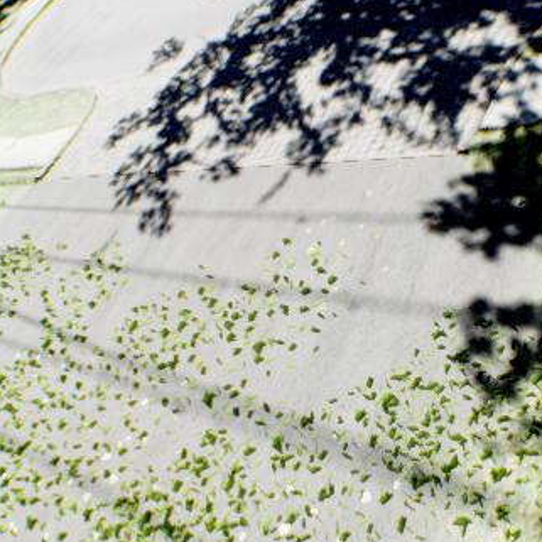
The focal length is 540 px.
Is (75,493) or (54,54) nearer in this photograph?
(75,493)

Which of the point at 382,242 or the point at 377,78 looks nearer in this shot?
the point at 382,242

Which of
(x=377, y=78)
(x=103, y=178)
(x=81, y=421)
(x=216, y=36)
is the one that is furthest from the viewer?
(x=216, y=36)

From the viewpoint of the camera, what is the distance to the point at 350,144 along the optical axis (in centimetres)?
742

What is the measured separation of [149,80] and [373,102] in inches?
293

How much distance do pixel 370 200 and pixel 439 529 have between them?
3924 mm

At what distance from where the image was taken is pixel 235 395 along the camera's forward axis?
5.55m

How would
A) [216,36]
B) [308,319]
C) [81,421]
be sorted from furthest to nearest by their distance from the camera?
[216,36], [81,421], [308,319]

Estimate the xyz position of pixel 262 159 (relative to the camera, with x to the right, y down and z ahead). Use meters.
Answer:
(-0.06, -1.63, 8.45)

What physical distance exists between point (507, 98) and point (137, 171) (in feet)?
22.2

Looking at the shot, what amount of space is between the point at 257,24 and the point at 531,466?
11.2 meters

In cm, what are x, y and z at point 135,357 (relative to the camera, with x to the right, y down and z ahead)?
(-158, 108, 688)

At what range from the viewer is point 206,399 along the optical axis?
569 centimetres

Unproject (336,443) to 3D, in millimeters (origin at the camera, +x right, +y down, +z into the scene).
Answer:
(582, 1500, 4530)

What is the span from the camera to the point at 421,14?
28.6 feet

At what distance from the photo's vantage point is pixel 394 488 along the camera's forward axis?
3969mm

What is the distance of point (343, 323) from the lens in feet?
17.7

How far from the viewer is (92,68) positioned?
17190mm

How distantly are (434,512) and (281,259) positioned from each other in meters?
3.66

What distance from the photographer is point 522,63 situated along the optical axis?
638 cm

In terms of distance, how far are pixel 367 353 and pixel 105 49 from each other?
15728 millimetres

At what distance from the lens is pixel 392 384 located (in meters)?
4.60

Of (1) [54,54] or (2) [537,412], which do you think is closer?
(2) [537,412]
